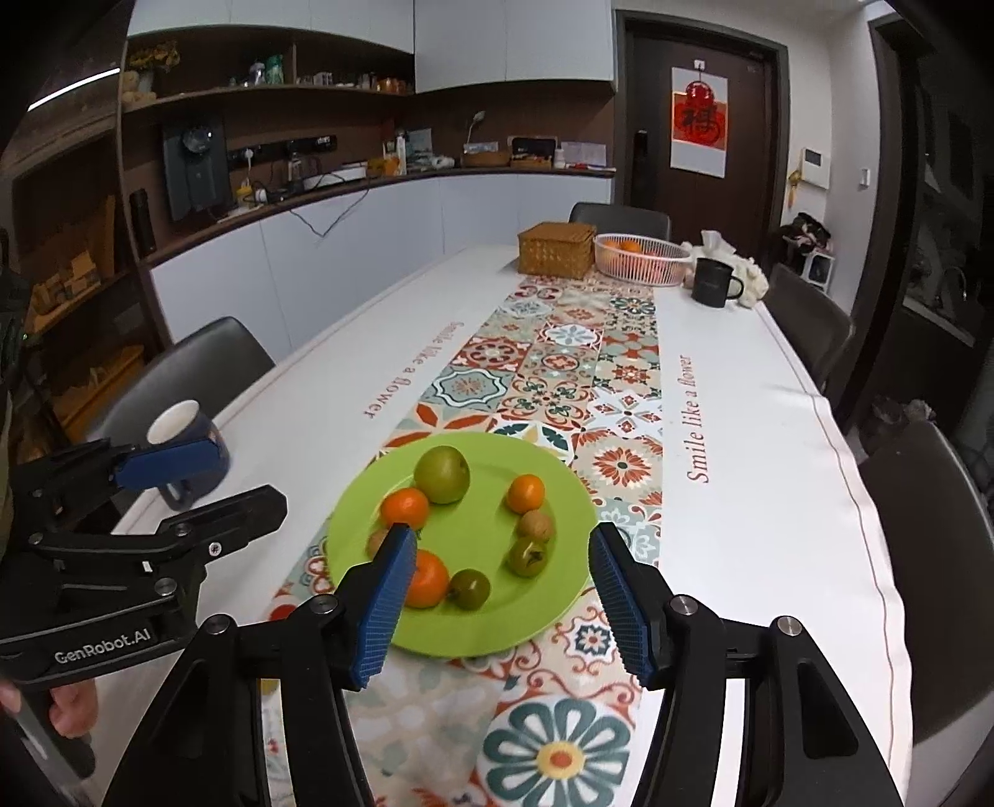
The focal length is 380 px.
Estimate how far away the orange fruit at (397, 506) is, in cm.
29.5
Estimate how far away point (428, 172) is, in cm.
157.2
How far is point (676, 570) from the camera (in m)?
0.272
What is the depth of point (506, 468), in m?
0.350
